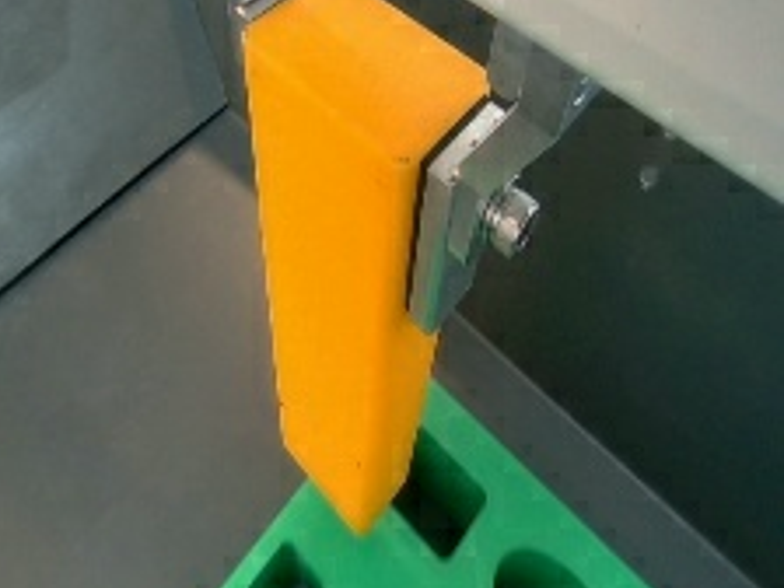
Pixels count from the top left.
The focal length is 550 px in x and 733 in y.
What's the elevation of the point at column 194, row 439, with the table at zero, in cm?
around 0.0 cm
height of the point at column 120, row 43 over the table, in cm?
around 5.4 cm
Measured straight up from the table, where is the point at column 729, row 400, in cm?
around 5.7 cm
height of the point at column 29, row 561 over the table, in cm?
around 0.0 cm
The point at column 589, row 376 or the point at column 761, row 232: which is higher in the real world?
the point at column 761, row 232
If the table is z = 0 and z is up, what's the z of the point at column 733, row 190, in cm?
around 12.2 cm
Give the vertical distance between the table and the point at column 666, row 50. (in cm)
around 26.2 cm
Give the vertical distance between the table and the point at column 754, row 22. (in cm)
around 26.7 cm
